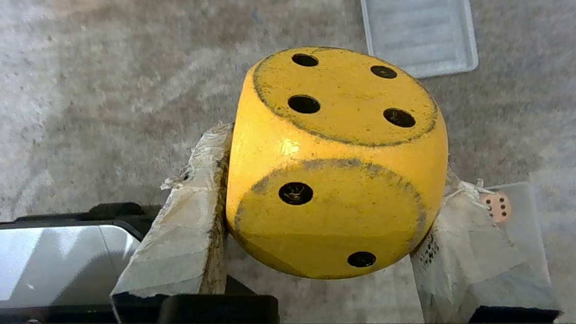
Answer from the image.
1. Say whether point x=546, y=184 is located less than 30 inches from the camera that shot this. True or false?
True.
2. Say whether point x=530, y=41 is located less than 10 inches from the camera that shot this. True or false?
False.
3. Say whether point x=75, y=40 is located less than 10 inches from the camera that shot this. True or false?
False.
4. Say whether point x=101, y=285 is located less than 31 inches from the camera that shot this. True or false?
True.
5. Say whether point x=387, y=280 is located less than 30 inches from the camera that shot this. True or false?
True.
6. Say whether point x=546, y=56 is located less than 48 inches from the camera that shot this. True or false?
True.
